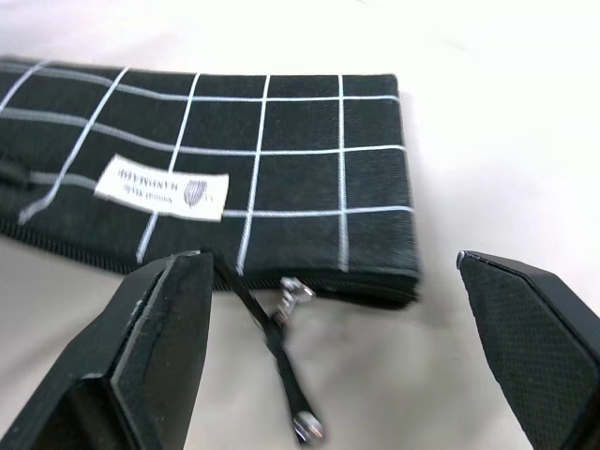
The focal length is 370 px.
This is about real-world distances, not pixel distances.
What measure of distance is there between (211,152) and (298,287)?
0.07m

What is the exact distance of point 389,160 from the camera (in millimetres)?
161

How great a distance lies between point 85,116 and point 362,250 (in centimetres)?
13.9

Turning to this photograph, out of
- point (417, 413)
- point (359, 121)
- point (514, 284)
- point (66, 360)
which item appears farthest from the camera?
point (359, 121)

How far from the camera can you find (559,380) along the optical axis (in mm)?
64

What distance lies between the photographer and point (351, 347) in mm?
129

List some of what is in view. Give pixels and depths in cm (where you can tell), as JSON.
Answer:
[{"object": "metal slider", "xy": [292, 293], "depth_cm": 13.7}, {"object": "zipper pull cord", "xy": [282, 360]}]

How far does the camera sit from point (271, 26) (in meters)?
0.24

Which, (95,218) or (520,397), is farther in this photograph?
(95,218)

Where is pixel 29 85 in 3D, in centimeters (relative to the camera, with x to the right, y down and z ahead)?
(-12.9, -6.8, 17.7)

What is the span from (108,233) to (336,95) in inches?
4.84

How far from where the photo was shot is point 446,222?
0.16 meters

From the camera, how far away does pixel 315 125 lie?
0.17m

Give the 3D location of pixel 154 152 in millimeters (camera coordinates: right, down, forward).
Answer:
(-62, -32, 162)

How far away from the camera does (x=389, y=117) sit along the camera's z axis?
177mm

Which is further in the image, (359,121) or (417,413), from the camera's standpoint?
(359,121)

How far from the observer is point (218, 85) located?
0.19 m

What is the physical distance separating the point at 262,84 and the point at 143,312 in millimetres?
153
